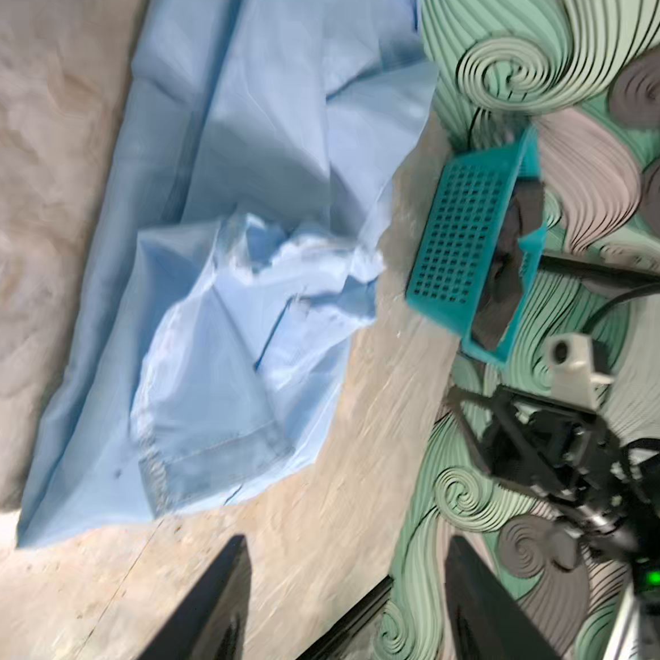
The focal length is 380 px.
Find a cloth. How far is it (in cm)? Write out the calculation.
Pixel: (282, 89)
Edge pixels: (94, 234), (373, 306)
Span in pixels = √((373 − 94)² + (306 − 234)²) = 288 px
Physical span ≈ 17.5 cm
Distance from the camera = focal length × physical span ÷ span in pixels = 380 × 17.5 ÷ 288 = 23.1 cm
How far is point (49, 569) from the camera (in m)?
0.220
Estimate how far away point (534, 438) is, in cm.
28.2
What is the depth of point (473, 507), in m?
0.822
